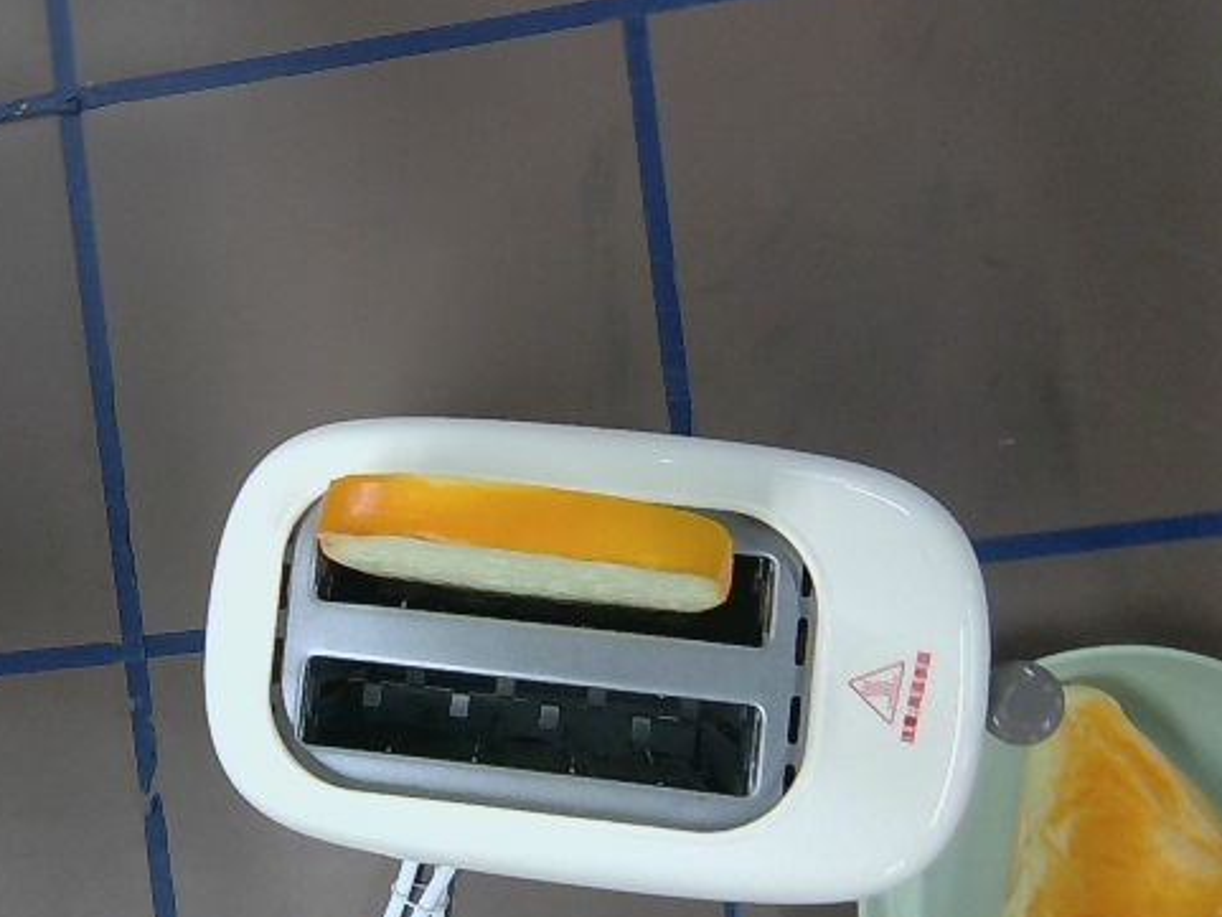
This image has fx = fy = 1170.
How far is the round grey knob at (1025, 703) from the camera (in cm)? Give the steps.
Physical size ≈ 2.4 cm
Opposite edges: (1025, 661), (1025, 742)
Size in the image = 742 - 661 = 81 px
Distance from the camera = focal length * physical size / size in the image = 1170 * 2.4 / 81 = 34.7 cm
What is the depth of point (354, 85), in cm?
49.7
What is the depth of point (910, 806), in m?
0.319
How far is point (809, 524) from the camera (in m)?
0.325
